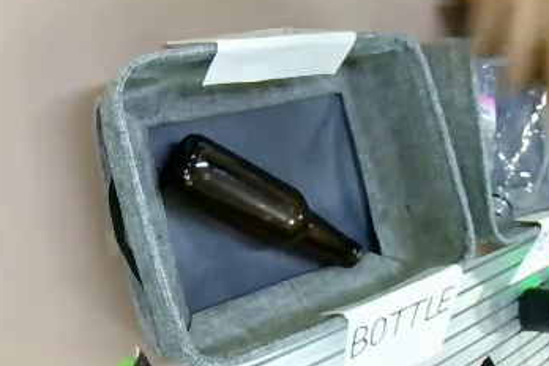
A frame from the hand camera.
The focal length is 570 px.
After rotating the image 360 degrees, is the brown bottle at column 216, row 182 on the left or right of the sign? Return JSON.
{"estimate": "left"}
After the wrist spins the camera half a turn around its viewing axis, where would the brown bottle at column 216, row 182 be relative to the sign: right or left? Return JSON.
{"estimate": "right"}
